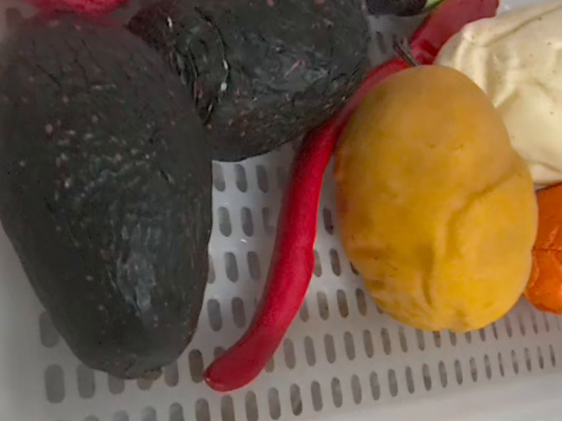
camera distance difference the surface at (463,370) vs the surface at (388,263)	0.054 m
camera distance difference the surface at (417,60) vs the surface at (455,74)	0.038 m
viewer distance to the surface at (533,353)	0.291 m
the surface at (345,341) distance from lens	0.229 m
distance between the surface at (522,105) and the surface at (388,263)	0.088 m
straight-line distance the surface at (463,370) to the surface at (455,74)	0.116 m
